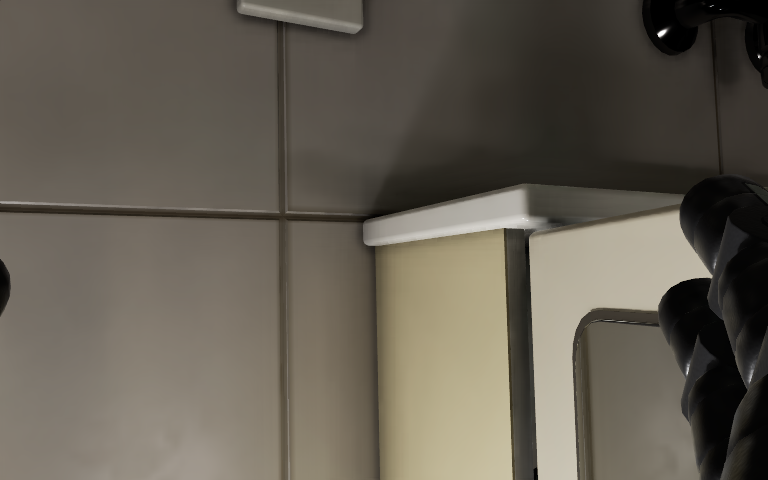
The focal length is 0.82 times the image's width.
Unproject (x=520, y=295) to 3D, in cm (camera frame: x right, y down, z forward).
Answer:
(6.7, 2.7, 31.3)

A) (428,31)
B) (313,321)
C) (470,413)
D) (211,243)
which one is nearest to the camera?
(470,413)

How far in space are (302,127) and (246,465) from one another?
0.21 meters

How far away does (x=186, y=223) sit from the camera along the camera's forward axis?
378 millimetres

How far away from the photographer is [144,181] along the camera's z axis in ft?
1.21

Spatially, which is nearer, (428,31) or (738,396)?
(738,396)

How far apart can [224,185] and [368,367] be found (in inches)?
5.99

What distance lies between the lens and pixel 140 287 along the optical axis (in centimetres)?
36.4

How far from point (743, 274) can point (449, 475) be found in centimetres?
28.8

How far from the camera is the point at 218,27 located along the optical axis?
396 millimetres

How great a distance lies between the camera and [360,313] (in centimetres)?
42.7

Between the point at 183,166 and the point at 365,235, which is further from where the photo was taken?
the point at 365,235

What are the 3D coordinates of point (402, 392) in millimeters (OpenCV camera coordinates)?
(12, 96, 399)

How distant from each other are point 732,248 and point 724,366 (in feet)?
0.07

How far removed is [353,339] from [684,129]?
38.6cm

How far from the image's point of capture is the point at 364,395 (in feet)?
1.39

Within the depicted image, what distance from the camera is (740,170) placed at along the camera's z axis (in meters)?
0.63

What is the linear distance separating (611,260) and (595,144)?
335 mm

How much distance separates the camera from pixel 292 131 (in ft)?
1.36

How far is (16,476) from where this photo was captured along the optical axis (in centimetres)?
32.9

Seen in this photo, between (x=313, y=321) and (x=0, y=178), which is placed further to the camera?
(x=313, y=321)

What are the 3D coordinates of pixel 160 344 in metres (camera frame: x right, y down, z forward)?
(-0.129, 0.060, 0.367)

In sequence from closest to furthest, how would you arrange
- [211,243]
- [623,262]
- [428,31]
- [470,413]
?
[623,262] < [470,413] < [211,243] < [428,31]
